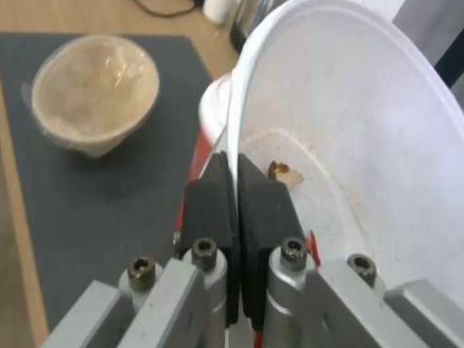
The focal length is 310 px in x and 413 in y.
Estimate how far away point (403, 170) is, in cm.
21.6
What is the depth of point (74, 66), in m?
0.476
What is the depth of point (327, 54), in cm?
20.1
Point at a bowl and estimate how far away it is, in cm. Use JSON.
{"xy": [95, 86], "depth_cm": 49.7}
